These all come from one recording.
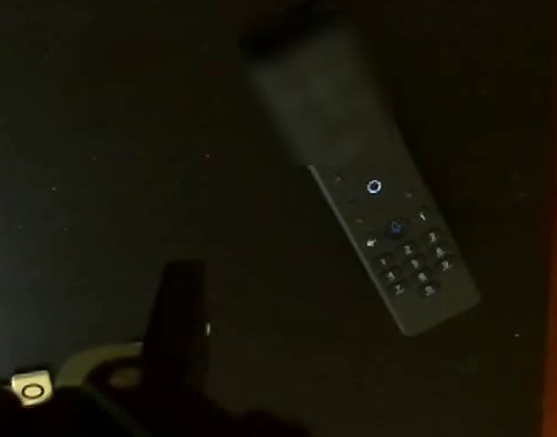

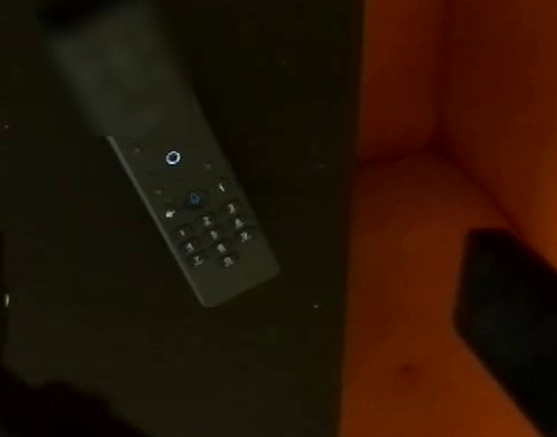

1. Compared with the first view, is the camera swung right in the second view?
Yes.
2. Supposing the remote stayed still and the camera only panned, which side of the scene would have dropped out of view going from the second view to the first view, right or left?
Right.
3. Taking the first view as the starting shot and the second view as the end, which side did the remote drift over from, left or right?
Right.
